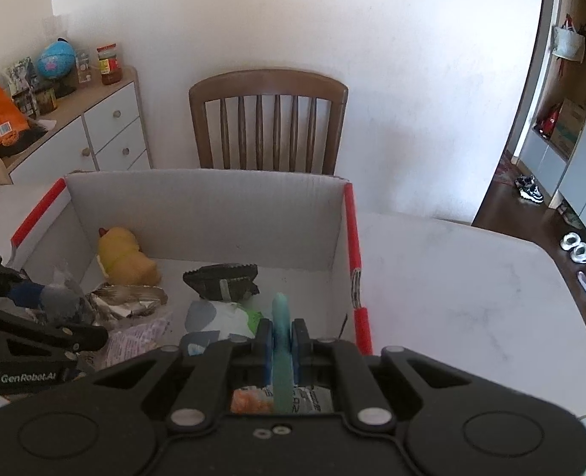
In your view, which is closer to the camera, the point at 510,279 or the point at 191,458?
the point at 191,458

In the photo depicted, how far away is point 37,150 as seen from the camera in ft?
1.658

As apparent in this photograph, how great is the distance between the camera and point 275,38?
0.784m

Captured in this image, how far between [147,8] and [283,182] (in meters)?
0.916

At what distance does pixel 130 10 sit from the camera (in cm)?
70.5

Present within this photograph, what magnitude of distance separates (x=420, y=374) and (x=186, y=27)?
1.020 m

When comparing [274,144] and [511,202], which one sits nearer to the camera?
[274,144]

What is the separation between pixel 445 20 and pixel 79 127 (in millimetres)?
1041

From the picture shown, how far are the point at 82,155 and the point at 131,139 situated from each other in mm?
260

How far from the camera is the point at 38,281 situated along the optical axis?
8.50 inches

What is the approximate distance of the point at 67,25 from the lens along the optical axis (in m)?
0.703

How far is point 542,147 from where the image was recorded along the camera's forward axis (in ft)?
6.163

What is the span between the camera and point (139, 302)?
226 millimetres

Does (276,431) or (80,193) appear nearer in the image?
(276,431)

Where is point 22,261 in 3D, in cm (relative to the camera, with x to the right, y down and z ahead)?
(-22.6, 1.7, 19.3)

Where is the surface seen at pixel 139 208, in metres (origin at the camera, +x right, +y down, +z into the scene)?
(-0.143, -0.029, 0.272)

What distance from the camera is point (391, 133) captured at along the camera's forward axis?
3.125 feet

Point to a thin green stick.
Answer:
[281,344]

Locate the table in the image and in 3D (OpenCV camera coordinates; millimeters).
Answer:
[460, 285], at (186, 50, 314)
